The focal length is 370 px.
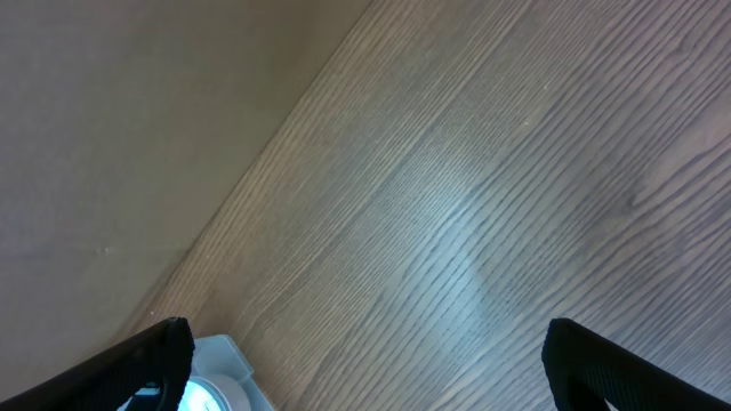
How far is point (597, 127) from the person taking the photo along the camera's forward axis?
14.56 inches

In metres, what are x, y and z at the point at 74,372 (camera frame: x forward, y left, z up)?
(0.065, 0.051, -0.030)

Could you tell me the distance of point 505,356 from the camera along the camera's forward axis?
0.383 metres

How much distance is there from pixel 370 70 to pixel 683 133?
1.092 ft

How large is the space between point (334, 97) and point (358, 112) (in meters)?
0.042

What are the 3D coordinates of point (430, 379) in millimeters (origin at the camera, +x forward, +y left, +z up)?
(409, -75, -195)

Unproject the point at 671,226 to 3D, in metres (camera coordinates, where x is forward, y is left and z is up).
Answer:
(0.341, -0.287, -0.021)

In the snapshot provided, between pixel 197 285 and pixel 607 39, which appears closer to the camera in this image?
pixel 607 39

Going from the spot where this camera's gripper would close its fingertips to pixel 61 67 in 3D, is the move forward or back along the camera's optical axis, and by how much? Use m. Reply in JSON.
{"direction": "forward", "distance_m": 0.181}

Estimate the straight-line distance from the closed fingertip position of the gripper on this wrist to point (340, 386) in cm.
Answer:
39.9

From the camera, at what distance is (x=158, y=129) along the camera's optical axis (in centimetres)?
37.5

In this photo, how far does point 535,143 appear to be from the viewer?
39.1 cm

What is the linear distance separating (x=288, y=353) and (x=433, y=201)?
26.9cm

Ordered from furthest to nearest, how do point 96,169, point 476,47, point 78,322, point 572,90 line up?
point 78,322 > point 476,47 > point 572,90 > point 96,169

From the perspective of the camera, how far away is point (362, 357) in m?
0.440

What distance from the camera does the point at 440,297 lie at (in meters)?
0.413

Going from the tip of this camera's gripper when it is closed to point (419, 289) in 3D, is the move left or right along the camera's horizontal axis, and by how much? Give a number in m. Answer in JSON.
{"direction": "right", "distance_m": 0.066}

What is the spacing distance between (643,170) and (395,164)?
24.9 centimetres

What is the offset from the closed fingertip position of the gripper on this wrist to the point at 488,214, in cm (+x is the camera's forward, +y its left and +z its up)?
(30.7, -13.7, 2.4)

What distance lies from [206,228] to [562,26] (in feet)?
1.707

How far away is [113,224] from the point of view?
41.4 centimetres

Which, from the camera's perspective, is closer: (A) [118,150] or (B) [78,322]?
(A) [118,150]

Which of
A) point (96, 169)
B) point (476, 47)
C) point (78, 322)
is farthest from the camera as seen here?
point (78, 322)

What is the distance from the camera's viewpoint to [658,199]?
0.346 m

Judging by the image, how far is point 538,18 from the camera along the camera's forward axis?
15.74 inches

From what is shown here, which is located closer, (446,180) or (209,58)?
(209,58)

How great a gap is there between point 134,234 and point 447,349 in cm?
39.3
